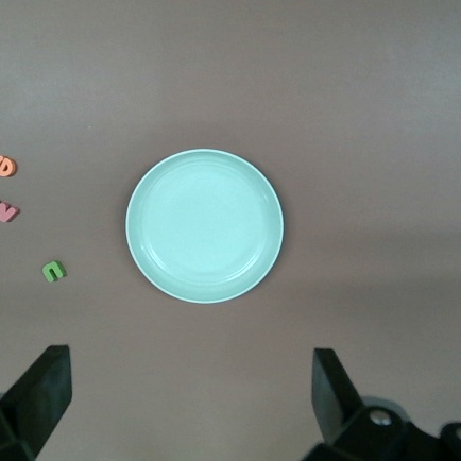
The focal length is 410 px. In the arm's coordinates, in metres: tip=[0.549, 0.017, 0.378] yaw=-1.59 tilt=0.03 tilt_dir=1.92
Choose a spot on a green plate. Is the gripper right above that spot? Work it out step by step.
Green plate: pixel (204, 225)
Spot straight below the gripper: (219, 217)
Gap right in the picture ≈ -0.019 m
Gap up in the picture ≈ -0.011 m
Picture right, in the arm's axes = (cos(yaw), sin(yaw)) = (cos(-1.59), sin(-1.59)) = (-0.019, -1.000)
Picture up, in the arm's axes = (-sin(yaw), cos(yaw)) = (1.000, -0.019)
Move = gap right · picture right + gap up · picture up = -0.019 · (-0.019, -1.000) + (-0.011) · (1.000, -0.019) = (-0.011, 0.019) m
Target = tip + move = (0.549, 0.017) + (-0.011, 0.019) = (0.538, 0.036) m
Distance to move = √((-0.011)² + 0.019²) = 0.022 m
Lined up (within 0.02 m)? 0.022 ≥ 0.02, so no
